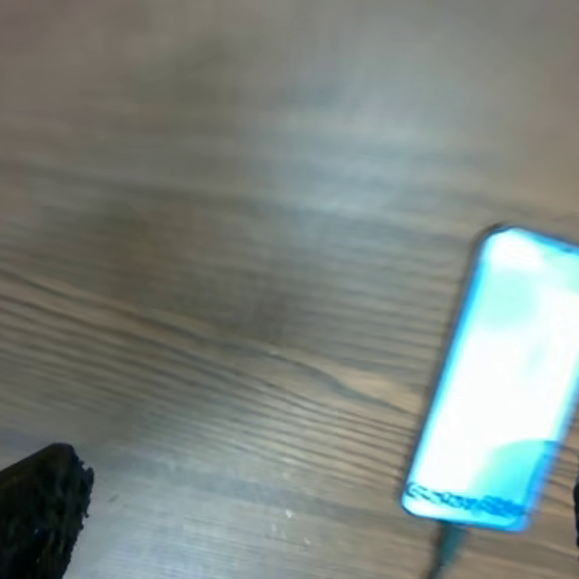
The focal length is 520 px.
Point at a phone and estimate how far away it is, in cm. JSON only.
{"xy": [542, 288], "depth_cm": 26.3}
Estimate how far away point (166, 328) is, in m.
0.24
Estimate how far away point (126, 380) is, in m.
0.24
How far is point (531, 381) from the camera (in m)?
0.27
